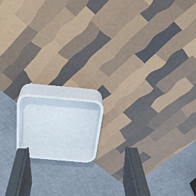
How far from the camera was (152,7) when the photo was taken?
353mm

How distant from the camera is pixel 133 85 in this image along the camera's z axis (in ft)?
1.305

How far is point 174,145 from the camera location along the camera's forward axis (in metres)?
0.445

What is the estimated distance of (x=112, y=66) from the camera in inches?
15.10

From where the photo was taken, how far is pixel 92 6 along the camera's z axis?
348 mm

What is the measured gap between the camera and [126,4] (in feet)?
1.148

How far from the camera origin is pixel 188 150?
45.2 cm
